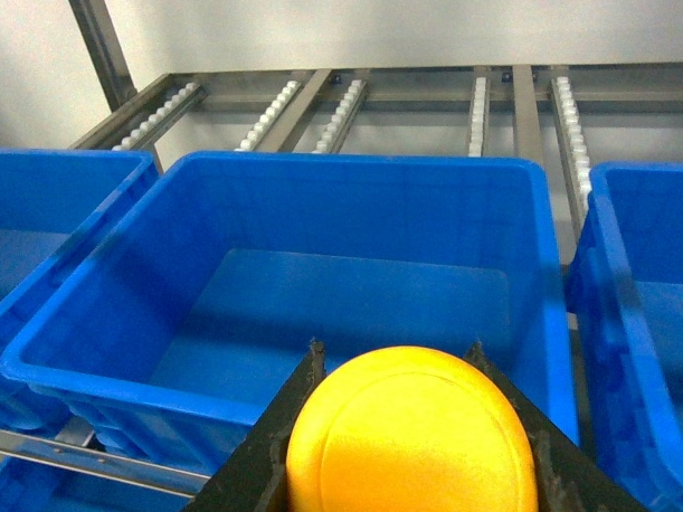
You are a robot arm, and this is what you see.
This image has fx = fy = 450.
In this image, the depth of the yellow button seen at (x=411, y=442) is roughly 64 millimetres.
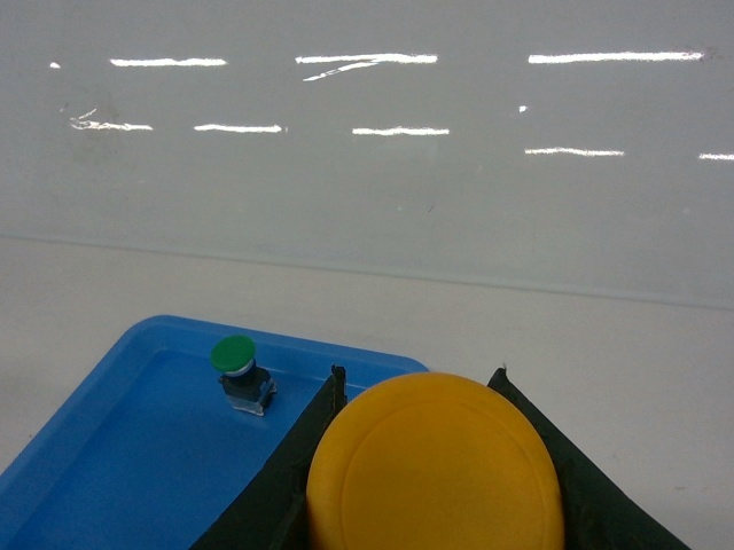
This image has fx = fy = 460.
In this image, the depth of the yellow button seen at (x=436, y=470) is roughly 67 millimetres.
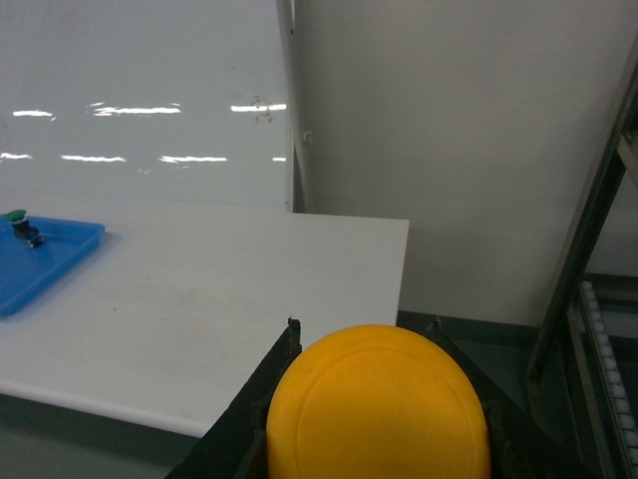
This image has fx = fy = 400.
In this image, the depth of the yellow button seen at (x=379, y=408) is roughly 66 millimetres.
